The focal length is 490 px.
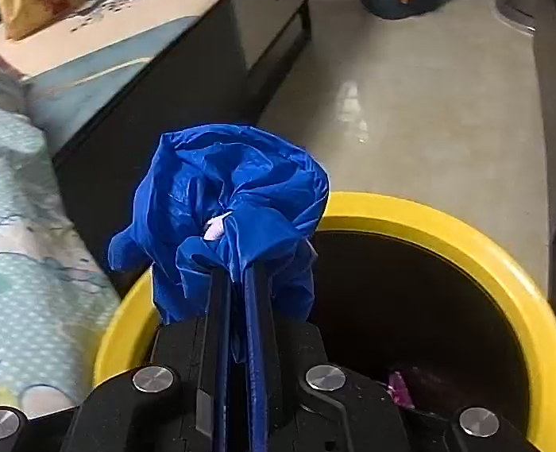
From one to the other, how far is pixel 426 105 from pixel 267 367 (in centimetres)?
128.0

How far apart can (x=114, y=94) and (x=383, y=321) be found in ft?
1.774

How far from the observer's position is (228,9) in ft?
3.232

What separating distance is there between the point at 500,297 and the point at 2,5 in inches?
45.65

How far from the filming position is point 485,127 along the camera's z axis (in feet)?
3.769

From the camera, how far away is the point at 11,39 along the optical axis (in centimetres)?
100.2

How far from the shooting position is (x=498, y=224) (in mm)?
946

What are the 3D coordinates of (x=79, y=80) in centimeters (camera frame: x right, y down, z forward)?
(-33.8, -24.4, 75.8)

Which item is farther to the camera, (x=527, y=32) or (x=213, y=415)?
(x=527, y=32)

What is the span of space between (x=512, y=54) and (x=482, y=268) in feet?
4.379

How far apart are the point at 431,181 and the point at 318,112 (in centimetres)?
39.7

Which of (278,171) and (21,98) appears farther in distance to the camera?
(21,98)

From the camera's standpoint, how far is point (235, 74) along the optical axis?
1.110m

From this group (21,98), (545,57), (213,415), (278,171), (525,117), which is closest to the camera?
(213,415)

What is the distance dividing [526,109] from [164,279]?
4.209ft

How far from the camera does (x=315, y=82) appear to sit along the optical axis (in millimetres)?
1405

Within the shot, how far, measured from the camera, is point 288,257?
0.126m

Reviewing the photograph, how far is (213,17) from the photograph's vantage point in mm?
934

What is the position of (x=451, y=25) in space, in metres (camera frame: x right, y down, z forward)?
(0.616, -0.671, 1.518)

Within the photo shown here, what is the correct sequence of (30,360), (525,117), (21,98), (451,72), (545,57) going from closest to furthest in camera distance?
(30,360), (21,98), (545,57), (525,117), (451,72)

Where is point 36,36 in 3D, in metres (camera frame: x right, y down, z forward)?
(-0.554, -0.431, 0.970)

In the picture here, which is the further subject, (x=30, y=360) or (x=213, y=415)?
(x=30, y=360)

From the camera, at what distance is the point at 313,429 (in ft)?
0.244
